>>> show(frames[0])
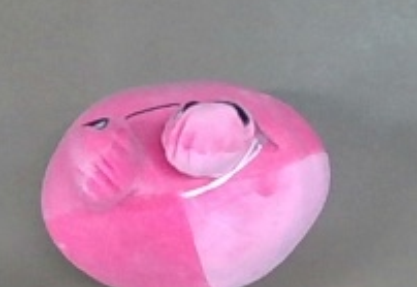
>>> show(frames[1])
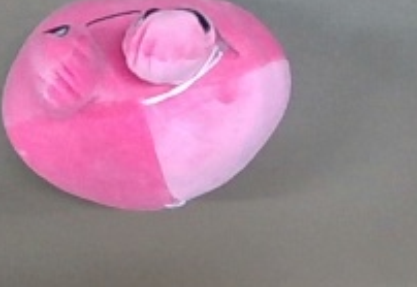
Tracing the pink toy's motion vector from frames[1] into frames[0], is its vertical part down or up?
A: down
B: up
A
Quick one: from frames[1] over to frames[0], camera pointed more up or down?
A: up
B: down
A
